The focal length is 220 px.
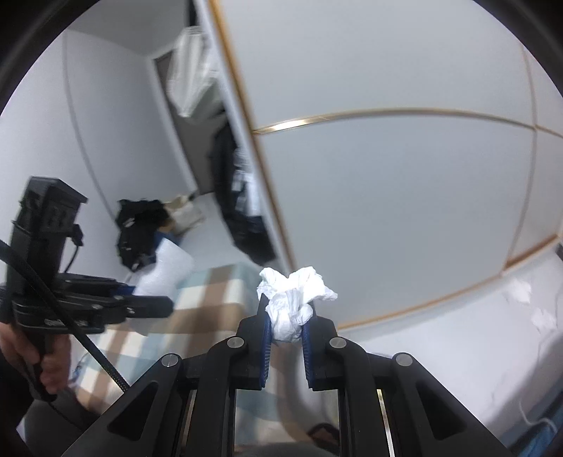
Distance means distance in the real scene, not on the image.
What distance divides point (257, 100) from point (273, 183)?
0.14 metres

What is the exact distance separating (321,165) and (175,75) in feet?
1.59

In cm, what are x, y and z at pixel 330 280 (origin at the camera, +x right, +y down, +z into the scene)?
(10.0, 8.3, 48.6)

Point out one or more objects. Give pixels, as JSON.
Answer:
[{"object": "crumpled white tissue", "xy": [294, 299]}, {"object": "foam strip", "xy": [169, 267]}]

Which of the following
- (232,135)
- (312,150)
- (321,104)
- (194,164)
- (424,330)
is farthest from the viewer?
(194,164)

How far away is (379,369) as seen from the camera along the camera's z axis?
65mm

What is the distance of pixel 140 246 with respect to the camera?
1.15 m

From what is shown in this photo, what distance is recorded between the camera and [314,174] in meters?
0.34

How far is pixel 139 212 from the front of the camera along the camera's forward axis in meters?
1.23

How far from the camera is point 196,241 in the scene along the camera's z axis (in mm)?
1585

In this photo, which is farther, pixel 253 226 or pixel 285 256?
pixel 253 226

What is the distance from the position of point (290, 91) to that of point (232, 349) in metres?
0.33

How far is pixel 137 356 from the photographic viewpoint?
0.994ft

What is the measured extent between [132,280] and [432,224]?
1.52 meters

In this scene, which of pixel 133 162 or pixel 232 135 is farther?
pixel 133 162

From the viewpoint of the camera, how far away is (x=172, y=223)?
1487mm

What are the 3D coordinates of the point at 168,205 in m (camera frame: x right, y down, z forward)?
(-1.030, -0.336, 1.654)

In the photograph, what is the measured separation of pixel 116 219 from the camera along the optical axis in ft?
4.04
